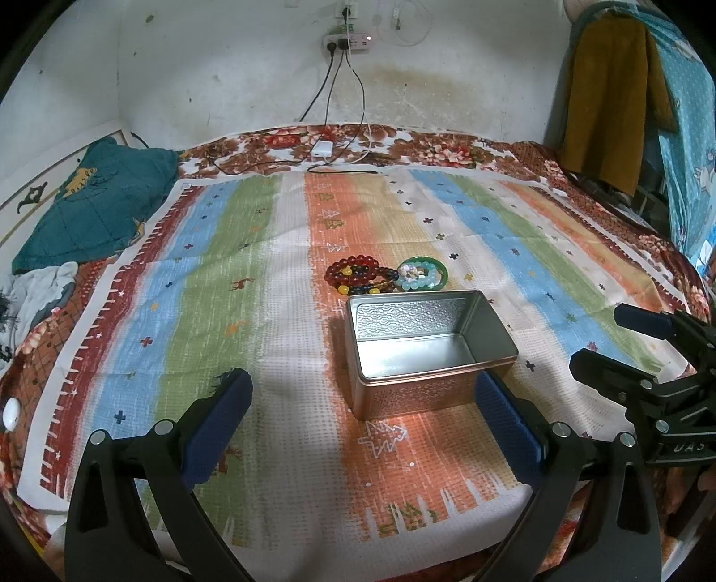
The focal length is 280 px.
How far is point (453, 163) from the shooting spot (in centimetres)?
88.2

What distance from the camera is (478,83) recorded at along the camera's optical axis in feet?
2.883

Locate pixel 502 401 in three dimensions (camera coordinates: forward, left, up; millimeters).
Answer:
(84, -50, -38)

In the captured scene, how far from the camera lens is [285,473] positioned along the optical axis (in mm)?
178

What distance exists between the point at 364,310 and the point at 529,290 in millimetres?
292

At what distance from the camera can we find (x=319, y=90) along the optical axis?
84.3cm

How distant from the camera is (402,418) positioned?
0.232 m

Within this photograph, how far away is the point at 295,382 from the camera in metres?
0.248

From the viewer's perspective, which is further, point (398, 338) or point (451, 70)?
point (451, 70)

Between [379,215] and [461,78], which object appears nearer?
[379,215]

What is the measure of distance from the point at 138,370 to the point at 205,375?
9.7 centimetres

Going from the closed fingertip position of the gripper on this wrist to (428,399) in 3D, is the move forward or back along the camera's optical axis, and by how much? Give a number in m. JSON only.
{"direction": "forward", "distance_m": 0.084}

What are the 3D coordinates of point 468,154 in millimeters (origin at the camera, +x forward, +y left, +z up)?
(935, -422, 561)

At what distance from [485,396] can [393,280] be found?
28.2cm

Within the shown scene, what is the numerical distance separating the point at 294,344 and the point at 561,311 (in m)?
0.389

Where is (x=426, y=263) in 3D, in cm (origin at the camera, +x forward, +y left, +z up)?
(41.1, -9.8, 4.9)

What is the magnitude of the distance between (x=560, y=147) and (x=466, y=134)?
0.513 m

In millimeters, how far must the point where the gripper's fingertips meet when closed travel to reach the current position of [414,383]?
79

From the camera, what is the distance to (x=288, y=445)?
0.198 metres

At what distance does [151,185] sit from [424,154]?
899mm

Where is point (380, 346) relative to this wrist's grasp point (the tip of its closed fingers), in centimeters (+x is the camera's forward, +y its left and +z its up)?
(16.2, -1.9, -2.0)

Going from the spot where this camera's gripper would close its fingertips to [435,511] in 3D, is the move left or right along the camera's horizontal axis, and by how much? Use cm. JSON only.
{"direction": "right", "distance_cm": 5.5}

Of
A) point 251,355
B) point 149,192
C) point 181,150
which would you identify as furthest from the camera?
point 181,150

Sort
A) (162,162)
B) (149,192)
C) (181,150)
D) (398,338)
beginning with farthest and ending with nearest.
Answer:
(181,150) → (162,162) → (149,192) → (398,338)

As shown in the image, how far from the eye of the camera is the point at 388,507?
6.36 inches

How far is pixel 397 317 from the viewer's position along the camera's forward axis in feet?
0.905

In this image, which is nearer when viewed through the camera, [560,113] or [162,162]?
[162,162]
